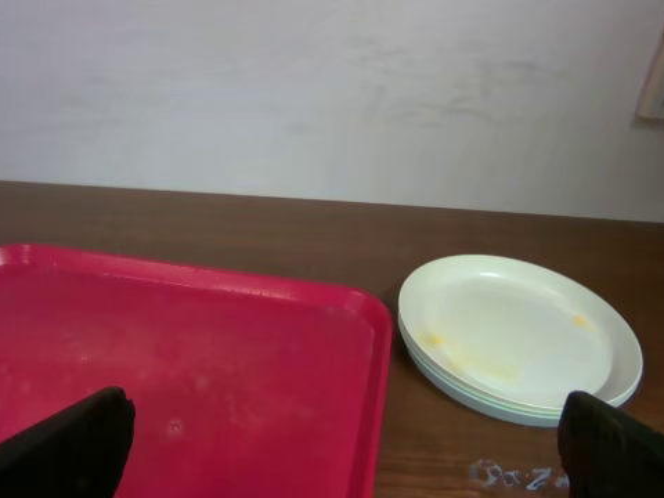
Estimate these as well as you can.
Comparing how far the spot at pixel [534, 216] and the spot at pixel [497, 462] are from the camera, the farther is the spot at pixel [534, 216].
distance from the spot at pixel [314, 280] to the spot at pixel [534, 216] is roughly 13.9 inches
Of the spot at pixel [314, 280] and the spot at pixel [545, 429], the more remote from the camera is the spot at pixel [314, 280].
The straight-line distance between the spot at pixel [428, 68] and the spot at pixel [578, 38] is 7.1 inches.
The range from the camera to the spot at pixel [578, 38] is 20.5 inches.
Looking through the camera, the spot at pixel [428, 68] is about 21.6 inches away.
